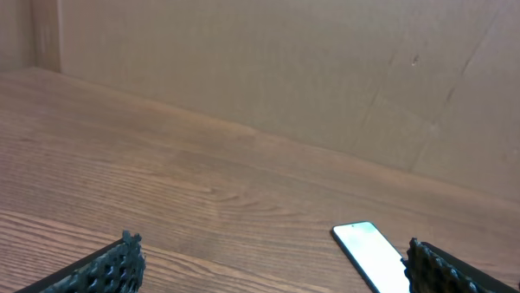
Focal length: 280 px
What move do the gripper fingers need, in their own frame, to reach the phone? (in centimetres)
Right by 12.5 cm, down by 20.3 cm and forward by 19.0 cm.
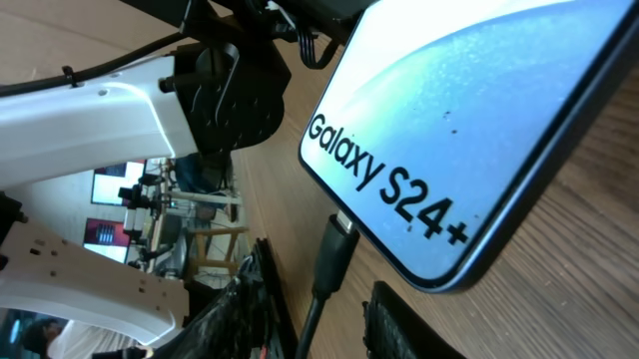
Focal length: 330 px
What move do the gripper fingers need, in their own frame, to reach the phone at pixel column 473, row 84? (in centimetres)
Right by 3.2 cm, up by 6.1 cm and back by 0.4 cm.
